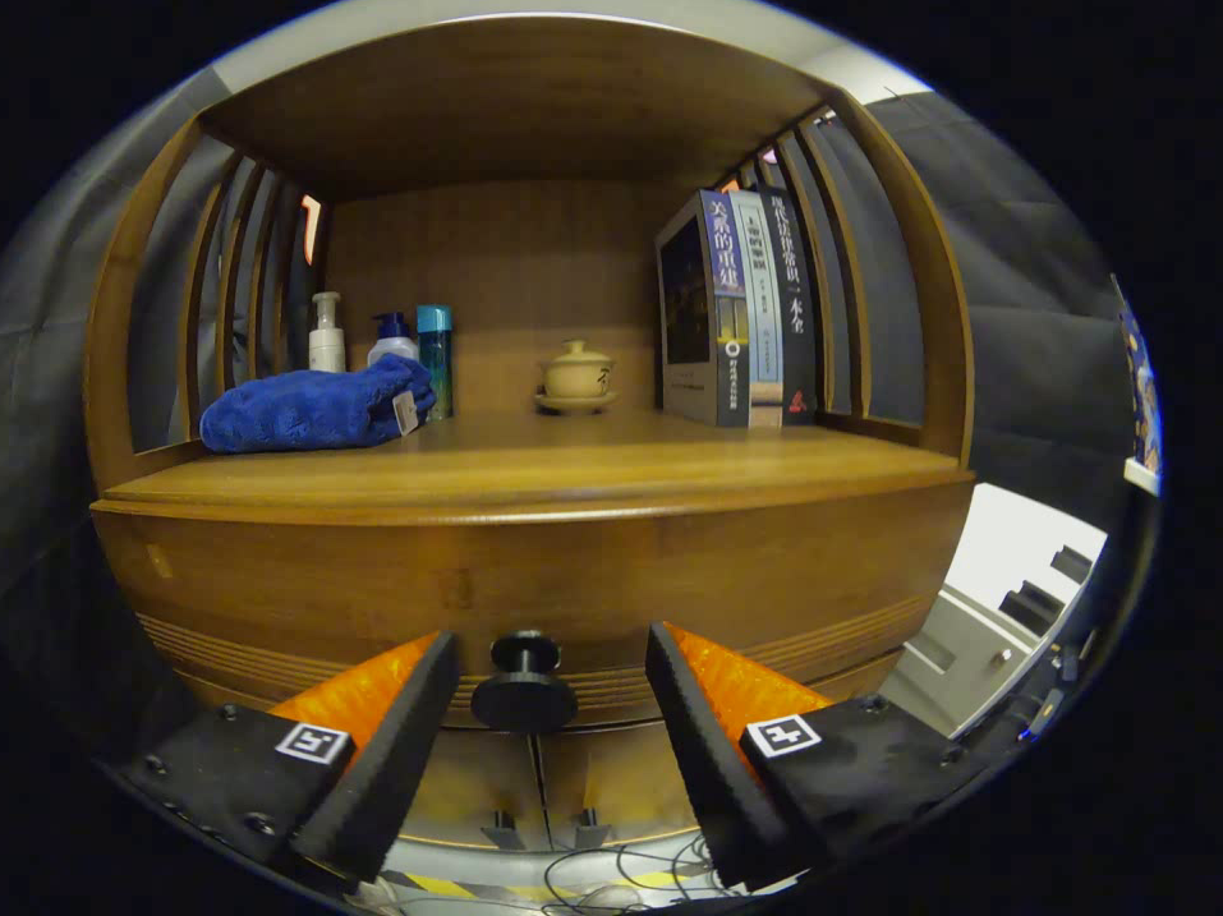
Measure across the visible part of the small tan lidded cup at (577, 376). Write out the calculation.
Real size ~ 7.4 cm
Opposite edges: (543, 376), (610, 376)
Apparent size = 610 - 543 = 67 px
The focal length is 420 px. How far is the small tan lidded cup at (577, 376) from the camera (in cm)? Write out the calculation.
Distance from the camera = focal length * real size / apparent size = 420 * 7.4 / 67 = 46.4 cm
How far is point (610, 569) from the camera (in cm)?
15.4
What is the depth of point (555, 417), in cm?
46.1
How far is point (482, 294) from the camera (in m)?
0.514
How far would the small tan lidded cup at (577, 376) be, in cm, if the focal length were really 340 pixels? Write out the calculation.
Distance from the camera = focal length * real size / apparent size = 340 * 7.4 / 67 = 37.6 cm
